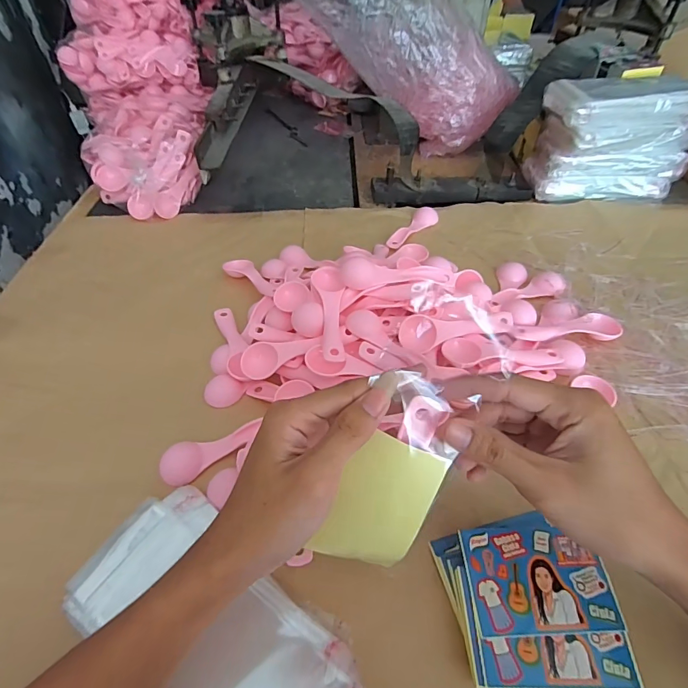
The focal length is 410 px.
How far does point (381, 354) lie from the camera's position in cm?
36.3

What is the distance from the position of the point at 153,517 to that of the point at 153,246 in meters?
0.38

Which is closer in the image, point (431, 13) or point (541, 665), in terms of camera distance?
point (541, 665)

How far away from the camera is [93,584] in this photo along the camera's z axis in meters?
0.28

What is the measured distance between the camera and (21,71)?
1.10m

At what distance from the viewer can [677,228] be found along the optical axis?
0.56 metres

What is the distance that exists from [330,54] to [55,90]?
2.920 feet

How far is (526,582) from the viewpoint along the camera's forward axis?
0.26 meters

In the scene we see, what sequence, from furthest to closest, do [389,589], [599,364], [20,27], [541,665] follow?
[20,27] > [599,364] > [389,589] > [541,665]

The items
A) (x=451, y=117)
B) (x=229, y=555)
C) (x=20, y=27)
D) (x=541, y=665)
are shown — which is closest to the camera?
(x=229, y=555)

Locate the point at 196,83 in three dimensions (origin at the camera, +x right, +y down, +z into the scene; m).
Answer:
(-0.295, -0.519, 0.817)

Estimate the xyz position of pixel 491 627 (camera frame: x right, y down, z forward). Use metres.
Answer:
(0.088, 0.169, 0.244)

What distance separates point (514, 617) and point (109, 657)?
222mm

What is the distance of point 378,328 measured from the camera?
389 mm

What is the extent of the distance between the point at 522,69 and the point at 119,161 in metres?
0.71

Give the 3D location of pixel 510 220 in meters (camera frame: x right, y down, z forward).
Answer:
(0.232, -0.171, 0.571)

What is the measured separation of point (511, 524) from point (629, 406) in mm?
175

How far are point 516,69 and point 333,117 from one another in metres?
0.37

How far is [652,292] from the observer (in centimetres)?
46.2

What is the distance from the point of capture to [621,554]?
20.1cm

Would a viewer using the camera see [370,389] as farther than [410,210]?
No

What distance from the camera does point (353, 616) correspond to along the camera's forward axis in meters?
0.27

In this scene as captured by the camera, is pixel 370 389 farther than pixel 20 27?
No
